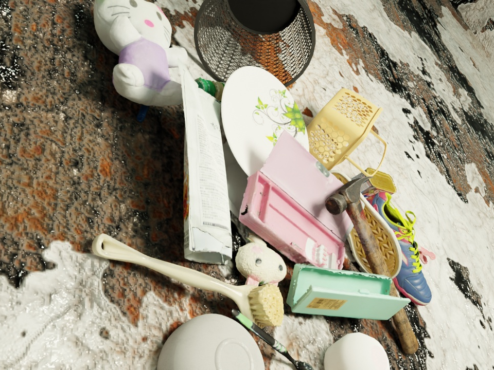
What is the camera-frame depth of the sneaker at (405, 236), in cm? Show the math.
Edges: (385, 192), (424, 305)
Physical size across the line of sight ≈ 24.0 cm
Size in pixels = √((424 − 385)² + (305 − 192)²) = 120 px
Focal length ≈ 470 px
Distance = focal length × physical size / size in pixels = 470 × 24.0 / 120 = 94.0 cm
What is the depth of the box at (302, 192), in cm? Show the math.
Edges: (247, 178), (344, 253)
Physical size across the line of sight ≈ 20.4 cm
Size in pixels = √((344 − 247)² + (253 − 178)²) = 123 px
Distance = focal length × physical size / size in pixels = 470 × 20.4 / 123 = 78.0 cm
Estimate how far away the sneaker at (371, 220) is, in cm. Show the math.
Edges: (334, 172), (371, 272)
Physical size across the line of sight ≈ 20.6 cm
Size in pixels = √((371 − 334)² + (272 − 172)²) = 107 px
Distance = focal length × physical size / size in pixels = 470 × 20.6 / 107 = 90.5 cm
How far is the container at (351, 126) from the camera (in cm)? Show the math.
Edges: (342, 88), (371, 175)
Physical size across the line of sight ≈ 19.1 cm
Size in pixels = √((371 − 342)² + (175 − 88)²) = 92 px
Distance = focal length × physical size / size in pixels = 470 × 19.1 / 92 = 97.6 cm
